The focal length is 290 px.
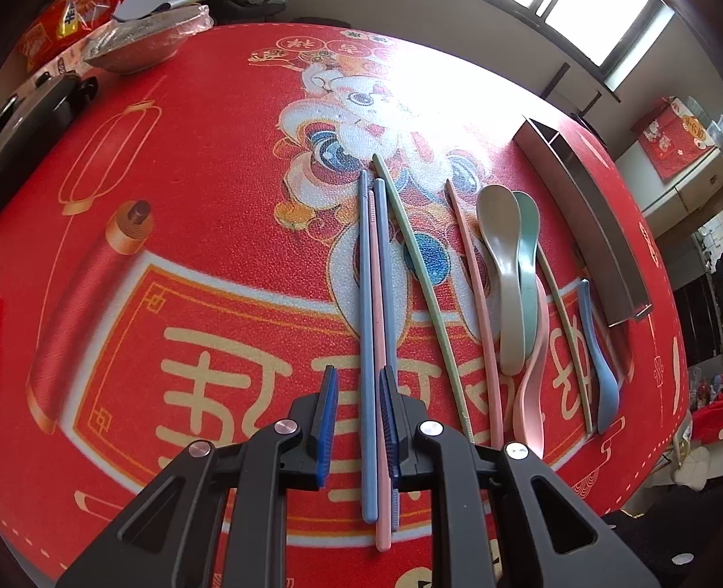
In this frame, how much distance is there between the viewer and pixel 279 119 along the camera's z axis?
208mm

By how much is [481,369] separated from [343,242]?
118 mm

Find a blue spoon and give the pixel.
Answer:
(599,376)

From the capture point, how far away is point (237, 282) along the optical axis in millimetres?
149

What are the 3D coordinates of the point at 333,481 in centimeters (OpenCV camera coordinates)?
(-1.4, 9.5, 12.2)

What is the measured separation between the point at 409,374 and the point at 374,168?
0.500 feet

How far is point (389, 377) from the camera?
0.352ft

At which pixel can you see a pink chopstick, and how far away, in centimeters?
(482, 307), 17.7 centimeters

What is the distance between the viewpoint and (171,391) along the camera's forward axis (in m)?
0.118

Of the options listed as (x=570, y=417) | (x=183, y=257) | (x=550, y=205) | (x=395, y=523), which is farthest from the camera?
(x=550, y=205)

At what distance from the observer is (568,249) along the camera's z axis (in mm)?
243

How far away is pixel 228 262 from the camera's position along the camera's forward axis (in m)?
0.152

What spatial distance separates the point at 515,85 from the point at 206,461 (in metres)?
0.764

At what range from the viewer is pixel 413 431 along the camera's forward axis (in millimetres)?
78

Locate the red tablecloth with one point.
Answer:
(197, 223)

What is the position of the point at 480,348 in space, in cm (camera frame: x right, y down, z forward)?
(7.7, 3.5, 17.1)

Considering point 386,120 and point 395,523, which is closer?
point 395,523

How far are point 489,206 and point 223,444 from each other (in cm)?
24.1

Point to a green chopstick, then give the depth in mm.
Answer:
(428, 291), 169 mm

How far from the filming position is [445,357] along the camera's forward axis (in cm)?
15.9

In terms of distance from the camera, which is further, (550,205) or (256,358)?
(550,205)
